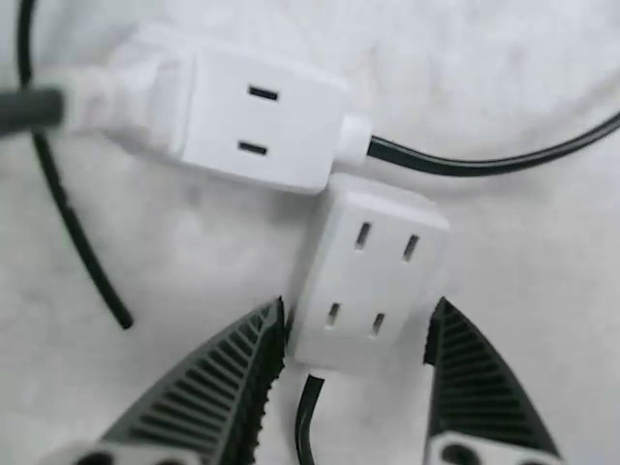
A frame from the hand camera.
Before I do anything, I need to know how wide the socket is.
26 mm.
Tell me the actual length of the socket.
45 mm.
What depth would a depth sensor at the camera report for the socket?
95 mm.
